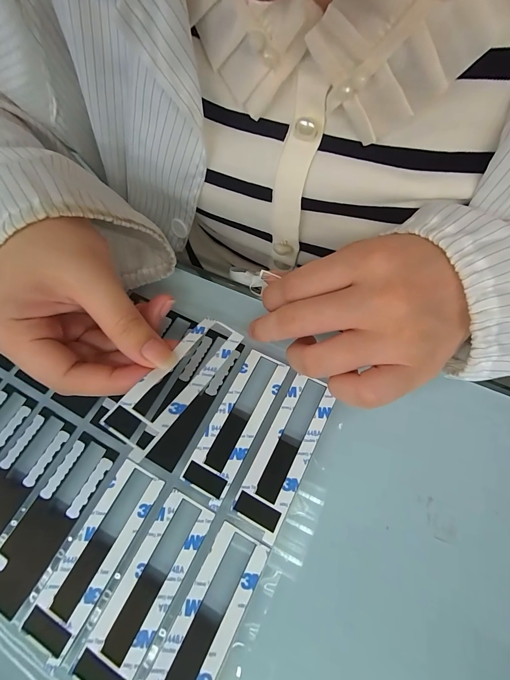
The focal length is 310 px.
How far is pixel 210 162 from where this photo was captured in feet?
0.68

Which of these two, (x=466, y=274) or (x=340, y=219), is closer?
(x=466, y=274)

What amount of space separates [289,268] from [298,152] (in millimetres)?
96

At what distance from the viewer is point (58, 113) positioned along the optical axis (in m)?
0.24

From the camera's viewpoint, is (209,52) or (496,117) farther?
(209,52)

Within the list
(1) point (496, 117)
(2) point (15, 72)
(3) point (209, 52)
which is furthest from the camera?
(2) point (15, 72)

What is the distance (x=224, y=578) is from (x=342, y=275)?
15.9 centimetres

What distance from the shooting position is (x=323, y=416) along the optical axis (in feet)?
0.60

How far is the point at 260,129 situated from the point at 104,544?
254 mm

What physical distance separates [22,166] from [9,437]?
0.503 ft

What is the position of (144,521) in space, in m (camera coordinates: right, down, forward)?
(-0.059, 0.097, 0.166)

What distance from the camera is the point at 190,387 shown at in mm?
164

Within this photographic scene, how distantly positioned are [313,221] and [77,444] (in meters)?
0.20

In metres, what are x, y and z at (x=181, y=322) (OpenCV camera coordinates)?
(-0.051, -0.012, 0.213)

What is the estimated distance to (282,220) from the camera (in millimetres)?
216

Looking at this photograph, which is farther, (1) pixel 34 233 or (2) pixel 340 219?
(2) pixel 340 219

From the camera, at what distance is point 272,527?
0.529ft

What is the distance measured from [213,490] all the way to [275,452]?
40 mm

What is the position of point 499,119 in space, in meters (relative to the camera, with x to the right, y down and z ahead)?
(0.114, -0.103, 0.145)

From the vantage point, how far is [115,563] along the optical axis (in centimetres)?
15.9

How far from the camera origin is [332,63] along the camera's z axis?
15.4 cm

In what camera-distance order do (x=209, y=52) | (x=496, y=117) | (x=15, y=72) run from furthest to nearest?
1. (x=15, y=72)
2. (x=209, y=52)
3. (x=496, y=117)

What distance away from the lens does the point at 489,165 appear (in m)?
0.15
